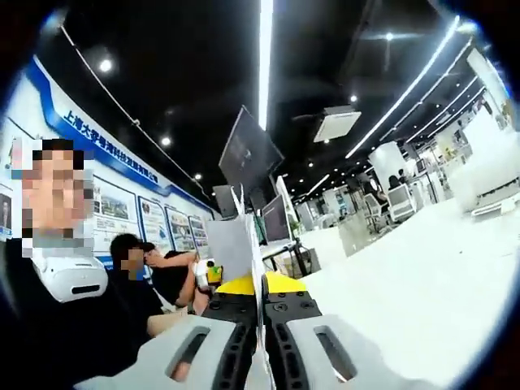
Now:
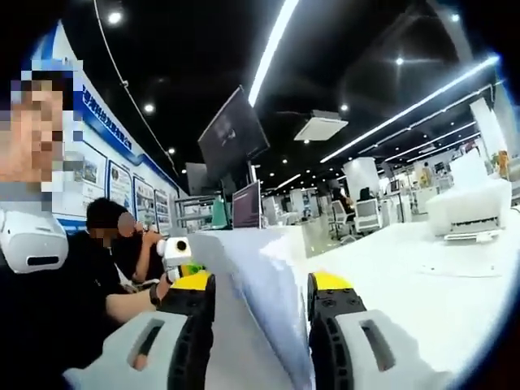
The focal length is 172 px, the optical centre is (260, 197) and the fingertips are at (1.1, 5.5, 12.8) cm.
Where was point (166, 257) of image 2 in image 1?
[198, 276]
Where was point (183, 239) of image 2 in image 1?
[211, 259]
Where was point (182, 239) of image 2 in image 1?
[211, 259]
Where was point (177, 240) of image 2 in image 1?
[207, 261]
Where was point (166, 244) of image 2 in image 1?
[198, 265]
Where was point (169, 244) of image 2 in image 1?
[200, 265]
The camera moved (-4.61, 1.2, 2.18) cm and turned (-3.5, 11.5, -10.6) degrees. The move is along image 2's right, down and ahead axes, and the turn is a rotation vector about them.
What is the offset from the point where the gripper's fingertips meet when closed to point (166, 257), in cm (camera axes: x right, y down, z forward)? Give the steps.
Same point in image 1: (198, 276)
Lens distortion: too large to triangulate
Estimated depth ≈ 28.4 cm
Right of the camera ≈ -18.4 cm
Down from the camera ≈ 11.7 cm
Offset = (right, down, depth) − fingertips = (-18.4, 11.7, 28.4) − (1.1, 5.5, 12.8) = (-19.5, 6.2, 15.6) cm
Between the fingers? no
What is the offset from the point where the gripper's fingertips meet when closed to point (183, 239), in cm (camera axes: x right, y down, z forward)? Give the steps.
Same point in image 1: (211, 259)
Lens distortion: too large to triangulate
Estimated depth ≈ 32.6 cm
Right of the camera ≈ -16.2 cm
Down from the camera ≈ 8.8 cm
Offset = (right, down, depth) − fingertips = (-16.2, 8.8, 32.6) − (1.1, 5.5, 12.8) = (-17.3, 3.3, 19.8) cm
Between the fingers? no
